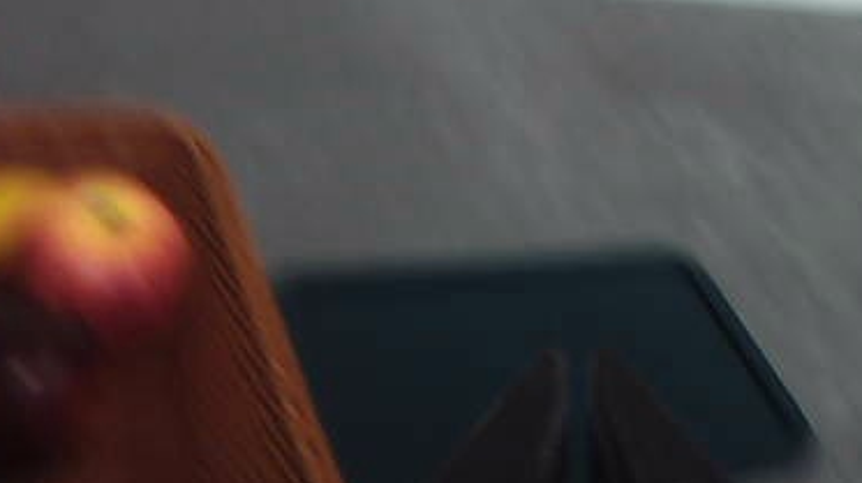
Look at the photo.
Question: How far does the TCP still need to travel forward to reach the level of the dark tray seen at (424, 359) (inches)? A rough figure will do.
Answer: The dark tray seen at (424, 359) is 13 in ahead.

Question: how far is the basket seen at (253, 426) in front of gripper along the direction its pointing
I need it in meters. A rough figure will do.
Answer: Roughly 0.23 m.

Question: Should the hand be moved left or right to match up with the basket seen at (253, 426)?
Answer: Left!

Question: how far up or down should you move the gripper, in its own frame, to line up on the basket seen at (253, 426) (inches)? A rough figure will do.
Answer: For the arm to point straight at the basket seen at (253, 426), its up/down shift in the gripper's own frame is 7 in down.

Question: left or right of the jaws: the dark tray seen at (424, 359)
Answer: Confirmed: left.

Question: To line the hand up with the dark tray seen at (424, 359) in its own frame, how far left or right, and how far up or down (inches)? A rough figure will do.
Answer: The sideways and vertical offset from the gripper's axis to the dark tray seen at (424, 359) is 3 in left and 8 in down.

